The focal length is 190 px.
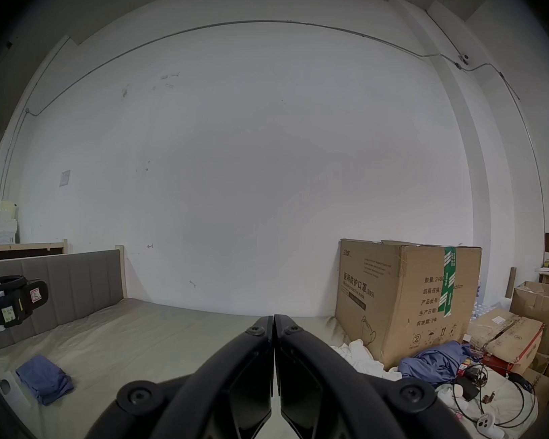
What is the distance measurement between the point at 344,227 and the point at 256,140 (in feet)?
2.609

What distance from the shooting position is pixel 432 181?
113.5cm

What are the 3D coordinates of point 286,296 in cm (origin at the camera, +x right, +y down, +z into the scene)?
(7.4, 47.6, 111.4)

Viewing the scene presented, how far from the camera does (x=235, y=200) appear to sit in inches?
45.69

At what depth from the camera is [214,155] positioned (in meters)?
1.184

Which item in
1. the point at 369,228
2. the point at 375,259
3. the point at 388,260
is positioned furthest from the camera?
the point at 369,228

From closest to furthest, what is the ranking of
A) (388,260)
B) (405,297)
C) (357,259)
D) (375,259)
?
(405,297) → (388,260) → (375,259) → (357,259)

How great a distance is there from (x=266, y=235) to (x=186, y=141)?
87.2 centimetres

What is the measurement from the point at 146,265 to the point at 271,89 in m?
1.547

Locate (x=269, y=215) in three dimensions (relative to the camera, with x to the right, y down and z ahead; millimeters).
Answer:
(-28, -27, 1152)

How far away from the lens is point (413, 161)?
1.152 meters

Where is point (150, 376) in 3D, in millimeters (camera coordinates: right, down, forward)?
(-433, 526, 412)

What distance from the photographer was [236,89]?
1.223 metres

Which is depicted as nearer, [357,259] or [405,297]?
[405,297]

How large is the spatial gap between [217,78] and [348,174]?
1256 mm

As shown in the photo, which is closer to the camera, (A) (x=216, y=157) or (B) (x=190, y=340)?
(B) (x=190, y=340)

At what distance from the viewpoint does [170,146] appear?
3.920 ft

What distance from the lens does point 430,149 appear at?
3.782 ft

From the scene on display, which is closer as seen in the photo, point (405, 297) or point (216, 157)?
point (405, 297)

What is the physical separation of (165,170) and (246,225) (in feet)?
2.344

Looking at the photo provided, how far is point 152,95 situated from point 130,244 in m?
1.280

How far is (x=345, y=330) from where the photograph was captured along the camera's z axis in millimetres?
879

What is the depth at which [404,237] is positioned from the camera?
112.3 centimetres
